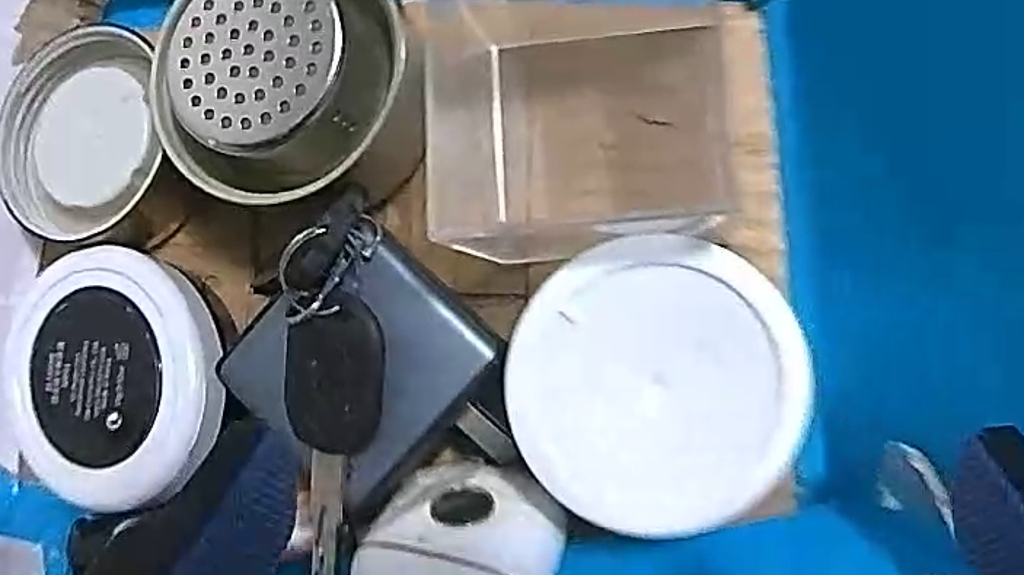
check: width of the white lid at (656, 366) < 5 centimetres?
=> nope
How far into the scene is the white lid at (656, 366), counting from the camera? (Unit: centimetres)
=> 18.8 centimetres.
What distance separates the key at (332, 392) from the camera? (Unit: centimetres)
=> Its depth is about 19.9 centimetres.
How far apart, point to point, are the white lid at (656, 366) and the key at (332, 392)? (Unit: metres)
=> It's about 0.076 metres.
